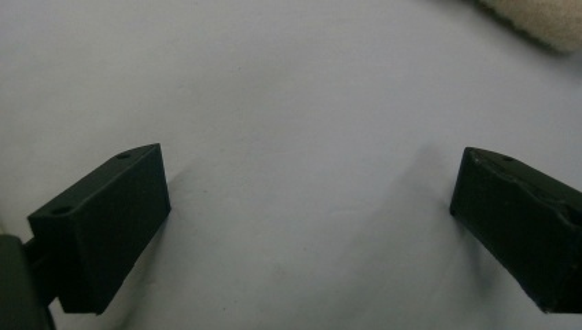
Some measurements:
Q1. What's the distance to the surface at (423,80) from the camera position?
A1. It's roughly 12.2 cm from the lens.

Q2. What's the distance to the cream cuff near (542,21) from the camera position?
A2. It's roughly 12.3 cm from the lens.

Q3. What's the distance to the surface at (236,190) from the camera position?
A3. It's roughly 9.9 cm from the lens.

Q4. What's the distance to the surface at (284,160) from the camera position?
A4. It's roughly 10.4 cm from the lens.

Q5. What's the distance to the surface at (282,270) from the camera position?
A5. It's roughly 8.9 cm from the lens.

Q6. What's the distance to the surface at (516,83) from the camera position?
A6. It's roughly 12.3 cm from the lens.

